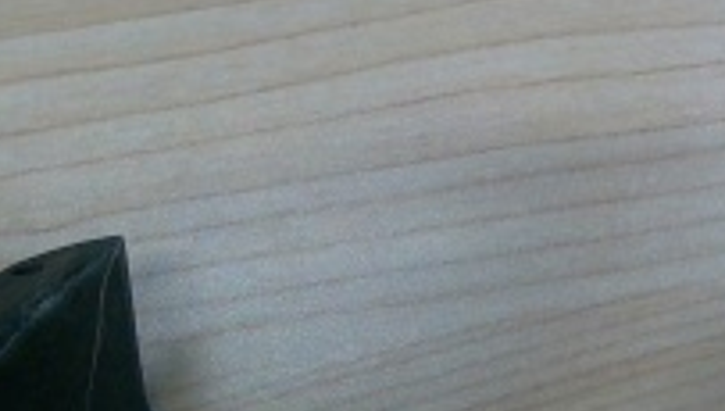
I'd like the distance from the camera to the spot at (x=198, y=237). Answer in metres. Looks like 0.112 metres.
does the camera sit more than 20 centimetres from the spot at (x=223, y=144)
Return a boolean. false
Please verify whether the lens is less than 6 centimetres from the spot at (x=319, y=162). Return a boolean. false
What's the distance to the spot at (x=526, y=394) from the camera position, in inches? It's roughly 3.8 inches from the lens.
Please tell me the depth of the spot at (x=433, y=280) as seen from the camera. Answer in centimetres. The spot at (x=433, y=280) sits about 10.6 centimetres away.
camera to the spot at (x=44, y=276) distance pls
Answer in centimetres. 8.0 centimetres.
